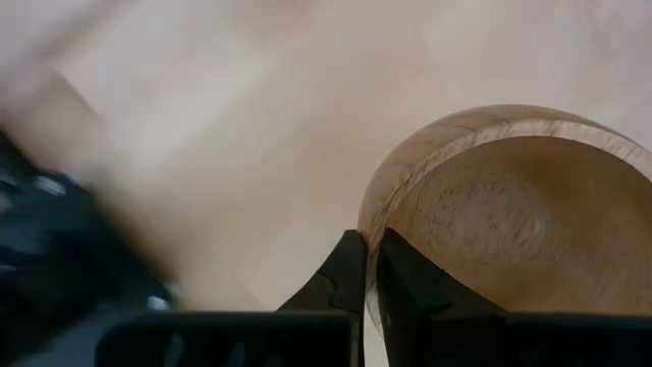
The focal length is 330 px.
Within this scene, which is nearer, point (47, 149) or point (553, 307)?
point (553, 307)

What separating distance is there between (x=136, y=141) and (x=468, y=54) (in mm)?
251

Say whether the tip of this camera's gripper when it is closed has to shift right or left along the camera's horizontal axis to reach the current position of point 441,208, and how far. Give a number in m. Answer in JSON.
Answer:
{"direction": "right", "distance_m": 0.036}

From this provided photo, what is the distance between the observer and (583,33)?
239 millimetres

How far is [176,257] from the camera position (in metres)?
0.25

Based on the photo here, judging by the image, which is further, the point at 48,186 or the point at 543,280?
the point at 48,186

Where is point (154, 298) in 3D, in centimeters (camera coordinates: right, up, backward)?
(-12.6, -8.0, -23.5)

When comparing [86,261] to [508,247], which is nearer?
[508,247]

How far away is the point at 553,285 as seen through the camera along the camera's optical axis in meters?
0.13

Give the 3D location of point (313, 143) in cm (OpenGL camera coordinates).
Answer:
(-1.2, 3.2, -24.4)

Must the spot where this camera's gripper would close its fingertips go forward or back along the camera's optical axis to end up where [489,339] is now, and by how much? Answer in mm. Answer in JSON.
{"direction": "back", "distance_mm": 72}

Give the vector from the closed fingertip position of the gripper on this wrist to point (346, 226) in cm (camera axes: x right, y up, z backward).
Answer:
(0.3, -1.1, -14.3)

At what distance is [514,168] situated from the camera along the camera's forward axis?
128mm

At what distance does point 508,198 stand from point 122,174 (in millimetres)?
251

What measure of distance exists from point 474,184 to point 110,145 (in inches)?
9.63

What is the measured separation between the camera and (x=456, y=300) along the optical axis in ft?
0.20

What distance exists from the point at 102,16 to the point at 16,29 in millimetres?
59

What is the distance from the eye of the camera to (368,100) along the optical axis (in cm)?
24.1

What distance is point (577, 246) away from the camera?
0.13 metres

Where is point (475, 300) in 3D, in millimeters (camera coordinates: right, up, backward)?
(27, -21, -60)

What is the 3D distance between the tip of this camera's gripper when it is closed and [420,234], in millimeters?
37

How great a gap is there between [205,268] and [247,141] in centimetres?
10.3

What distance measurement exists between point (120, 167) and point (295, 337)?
0.26 m

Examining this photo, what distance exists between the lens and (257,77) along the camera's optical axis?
9.32 inches

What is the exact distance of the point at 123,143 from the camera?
239 mm
